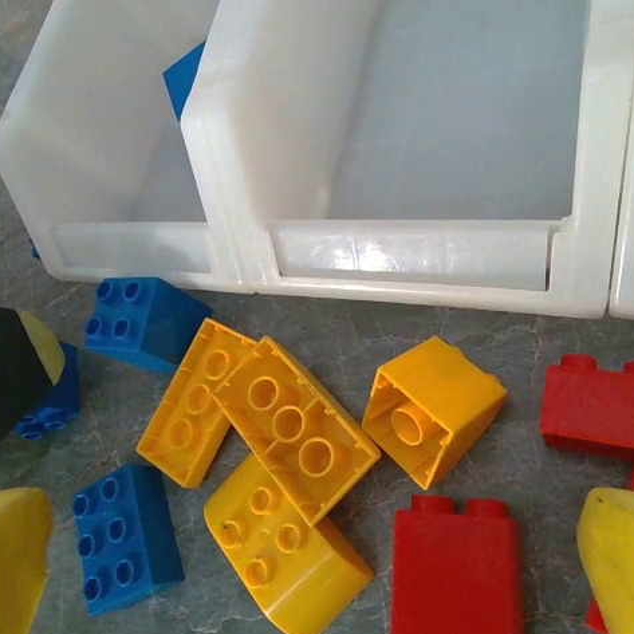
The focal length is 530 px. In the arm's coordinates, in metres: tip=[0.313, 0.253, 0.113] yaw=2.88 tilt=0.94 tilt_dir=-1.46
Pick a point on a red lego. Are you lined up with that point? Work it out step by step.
Red lego: pixel (457, 570)
Spot straight below the gripper: (419, 522)
Error right in the picture ≈ 0.008 m
Error up in the picture ≈ -0.012 m
Picture right, in the arm's axes = (cos(yaw), sin(yaw)) = (cos(2.88), sin(2.88)) = (-0.966, 0.259)
Picture up, in the arm's axes = (-sin(yaw), cos(yaw)) = (-0.259, -0.966)
Move = error right × picture right + error up × picture up = 0.008 × (-0.966, 0.259) + (-0.012) × (-0.259, -0.966) = (-0.005, 0.014) m
New position = tip + move = (0.313, 0.253) + (-0.005, 0.014) = (0.308, 0.267) m
Distance to move = √((-0.005)² + 0.014²) = 0.015 m
Lined up (within 0.02 m)? 0.015 < 0.02, so yes
